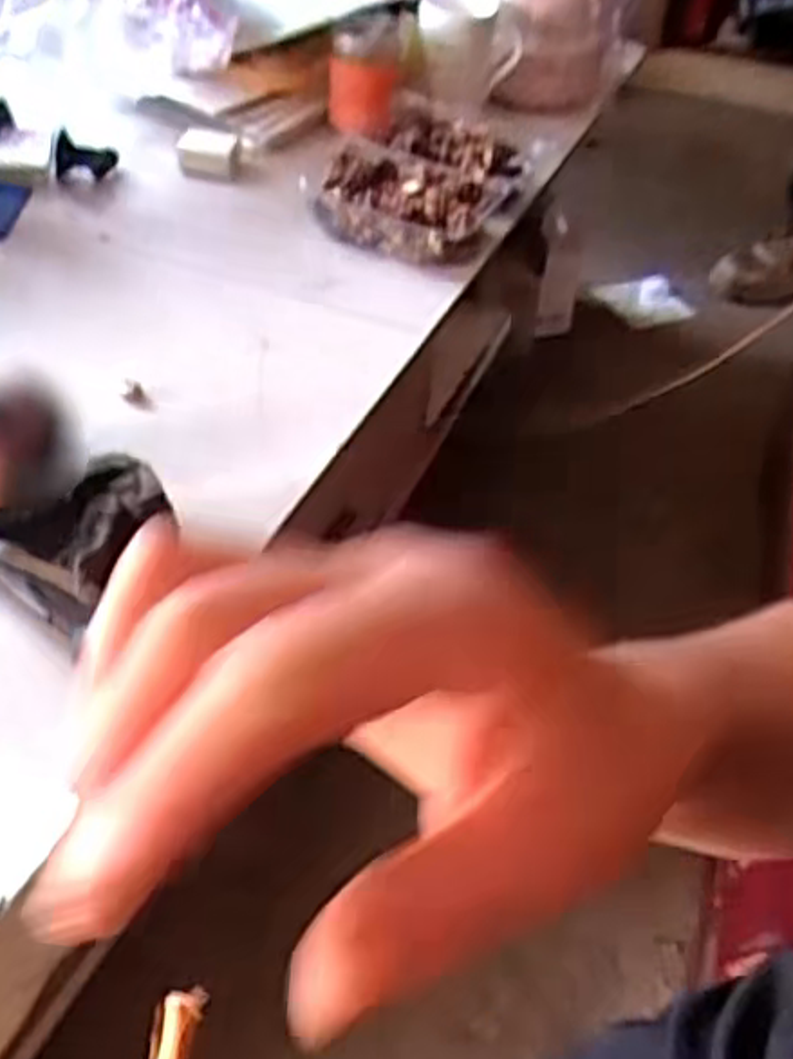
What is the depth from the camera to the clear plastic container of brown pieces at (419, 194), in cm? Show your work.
Edge pixels: (335, 151), (502, 211)
Physical span across the view: about 17.3 cm
Span in the image = sqrt((502 - 335)^2 + (211 - 151)^2) = 177 px
Focal length: about 1080 px
Distance from the camera = focal length * physical span / span in the image = 1080 * 17.3 / 177 = 105.6 cm
